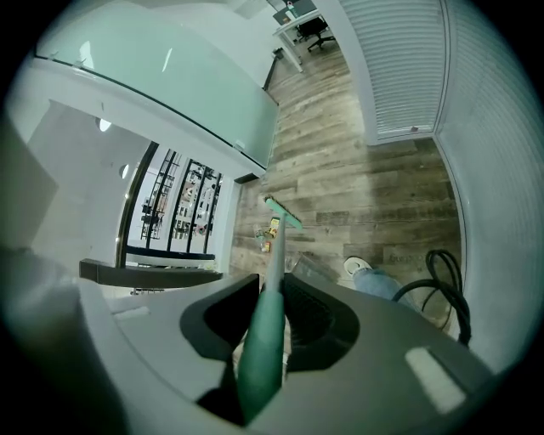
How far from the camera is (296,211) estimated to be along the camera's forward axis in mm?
946

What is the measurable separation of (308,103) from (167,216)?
6.170 feet

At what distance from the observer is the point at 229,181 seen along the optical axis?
1516 millimetres

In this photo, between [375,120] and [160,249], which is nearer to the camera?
[375,120]

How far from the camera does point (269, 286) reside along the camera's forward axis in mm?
95

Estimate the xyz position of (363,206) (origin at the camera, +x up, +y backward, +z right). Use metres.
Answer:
(0.039, -0.663, 0.534)

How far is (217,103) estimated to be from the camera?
0.821 metres

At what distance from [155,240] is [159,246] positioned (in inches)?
2.69

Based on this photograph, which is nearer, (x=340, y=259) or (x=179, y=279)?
(x=340, y=259)

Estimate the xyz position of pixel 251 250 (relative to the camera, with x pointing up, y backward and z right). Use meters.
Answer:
(-0.345, -1.143, -0.195)

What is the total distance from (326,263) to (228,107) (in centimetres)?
143.2

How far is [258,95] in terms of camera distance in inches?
45.81

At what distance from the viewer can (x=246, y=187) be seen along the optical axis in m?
1.427

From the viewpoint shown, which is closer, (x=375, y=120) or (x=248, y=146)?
(x=375, y=120)

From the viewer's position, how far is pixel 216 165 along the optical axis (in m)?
1.168

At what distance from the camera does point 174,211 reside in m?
1.047

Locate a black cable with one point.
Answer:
[441, 280]

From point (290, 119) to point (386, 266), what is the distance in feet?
5.239
